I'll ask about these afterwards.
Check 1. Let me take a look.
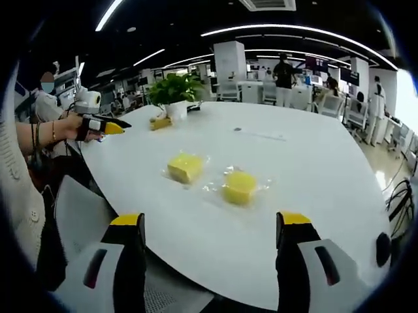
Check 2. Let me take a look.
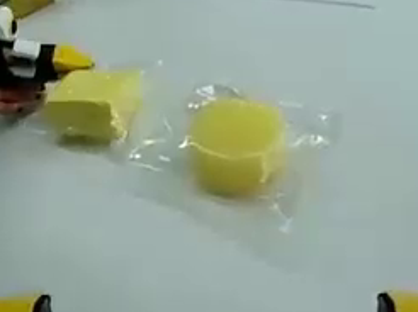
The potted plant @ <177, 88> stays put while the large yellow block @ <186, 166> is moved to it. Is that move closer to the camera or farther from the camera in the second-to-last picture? Farther.
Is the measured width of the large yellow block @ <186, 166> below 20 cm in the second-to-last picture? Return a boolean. True
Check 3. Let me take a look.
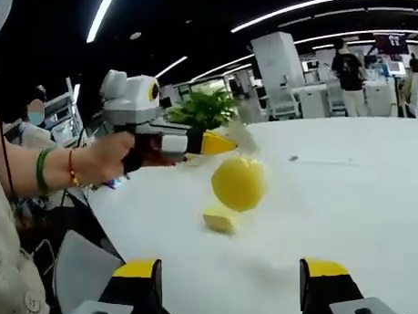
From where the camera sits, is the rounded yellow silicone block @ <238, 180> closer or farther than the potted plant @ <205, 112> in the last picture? Closer.
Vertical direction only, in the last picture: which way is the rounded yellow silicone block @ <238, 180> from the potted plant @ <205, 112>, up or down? Down.
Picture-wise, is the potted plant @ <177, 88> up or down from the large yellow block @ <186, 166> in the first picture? Up.
